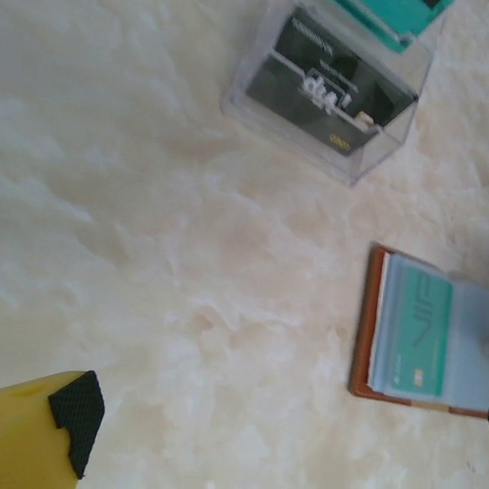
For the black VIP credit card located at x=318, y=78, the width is 5.6 cm.
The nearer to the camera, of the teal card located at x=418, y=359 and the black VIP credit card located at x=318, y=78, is the black VIP credit card.
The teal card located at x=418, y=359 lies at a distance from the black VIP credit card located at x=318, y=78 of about 19.9 cm.
